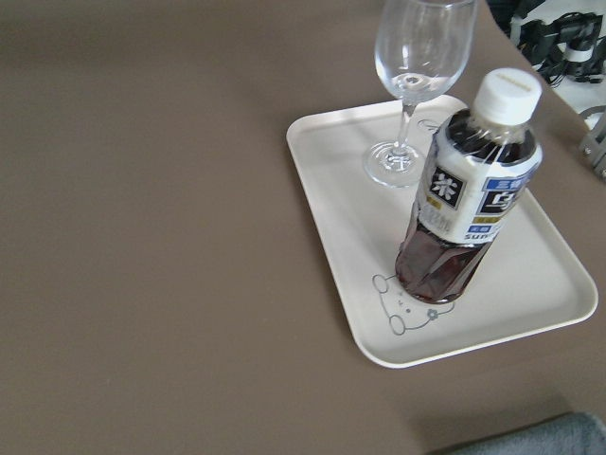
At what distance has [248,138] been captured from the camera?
1.738 ft

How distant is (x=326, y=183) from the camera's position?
48.3 cm

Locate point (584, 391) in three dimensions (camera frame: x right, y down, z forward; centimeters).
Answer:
(22.5, 13.2, 34.9)

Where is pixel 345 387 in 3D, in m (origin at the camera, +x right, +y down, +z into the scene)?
(0.033, 0.129, 0.351)

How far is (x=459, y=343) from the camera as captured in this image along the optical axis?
14.66 inches

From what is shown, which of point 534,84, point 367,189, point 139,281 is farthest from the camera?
point 367,189

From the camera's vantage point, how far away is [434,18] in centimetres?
33.5

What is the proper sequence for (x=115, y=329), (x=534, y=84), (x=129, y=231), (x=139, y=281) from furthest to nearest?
(x=129, y=231) → (x=139, y=281) → (x=115, y=329) → (x=534, y=84)

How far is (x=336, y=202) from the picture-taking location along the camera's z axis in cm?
46.6

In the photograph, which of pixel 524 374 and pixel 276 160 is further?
pixel 276 160

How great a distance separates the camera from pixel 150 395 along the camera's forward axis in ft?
1.14

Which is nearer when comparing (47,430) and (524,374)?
(47,430)

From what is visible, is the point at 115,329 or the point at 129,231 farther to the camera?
the point at 129,231

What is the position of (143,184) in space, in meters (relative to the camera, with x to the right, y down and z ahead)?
(-0.178, -0.046, 0.485)

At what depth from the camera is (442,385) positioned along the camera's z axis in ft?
1.15

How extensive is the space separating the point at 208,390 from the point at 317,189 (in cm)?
23.2

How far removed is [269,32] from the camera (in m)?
0.68

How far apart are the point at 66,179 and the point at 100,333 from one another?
0.20 meters

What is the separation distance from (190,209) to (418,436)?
0.30m

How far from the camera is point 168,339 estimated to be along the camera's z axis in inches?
14.79

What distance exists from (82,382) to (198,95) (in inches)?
14.91

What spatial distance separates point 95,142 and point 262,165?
207 mm

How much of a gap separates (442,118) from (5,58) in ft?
2.06
